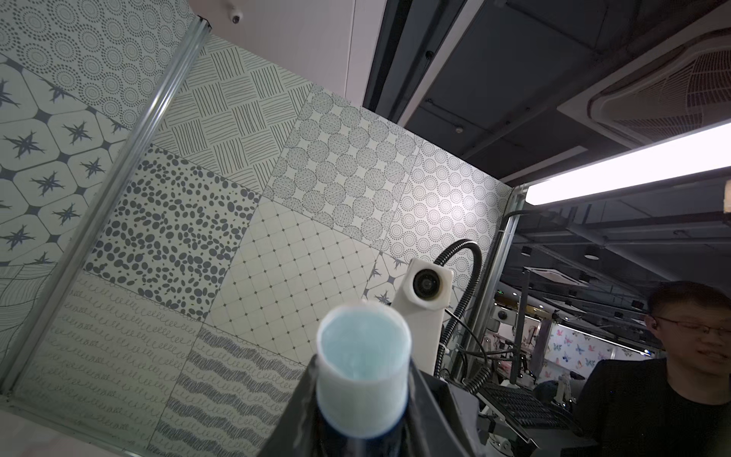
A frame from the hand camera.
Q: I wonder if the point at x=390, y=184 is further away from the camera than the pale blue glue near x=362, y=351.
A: yep
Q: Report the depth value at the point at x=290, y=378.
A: about 0.671 meters
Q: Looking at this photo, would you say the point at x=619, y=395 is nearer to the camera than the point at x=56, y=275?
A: nope
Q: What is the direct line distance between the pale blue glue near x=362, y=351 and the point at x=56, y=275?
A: about 0.910 meters
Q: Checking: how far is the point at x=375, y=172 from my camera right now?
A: about 0.759 meters
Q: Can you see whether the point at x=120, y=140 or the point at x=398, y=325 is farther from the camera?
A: the point at x=120, y=140
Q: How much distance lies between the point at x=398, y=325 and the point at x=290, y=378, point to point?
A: about 0.725 meters
